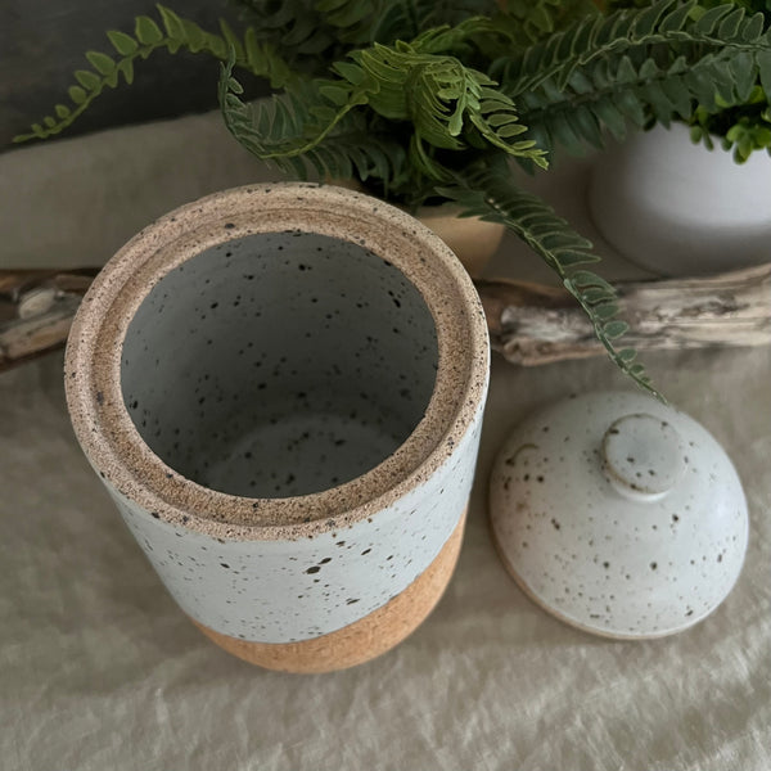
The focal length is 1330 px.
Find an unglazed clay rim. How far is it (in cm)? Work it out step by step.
Position in the image: (230, 225)
Endpoints: (68, 402), (481, 310)
Apparent size = sqrt((481 - 68)^2 + (402 - 310)^2) = 423 px
Physical size ≈ 12.2 cm
Distance from the camera = focal length * physical size / apparent size = 1330 * 12.2 / 423 = 38.4 cm
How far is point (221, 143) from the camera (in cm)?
60.3
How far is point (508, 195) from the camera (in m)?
0.434
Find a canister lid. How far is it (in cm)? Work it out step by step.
Position in the image: (618, 515)
Endpoints: (505, 443), (731, 585)
Apparent size = sqrt((731 - 505)^2 + (585 - 443)^2) = 267 px
Physical size ≈ 9.5 cm
Distance from the camera = focal length * physical size / apparent size = 1330 * 9.5 / 267 = 47.3 cm
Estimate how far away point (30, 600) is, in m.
0.511
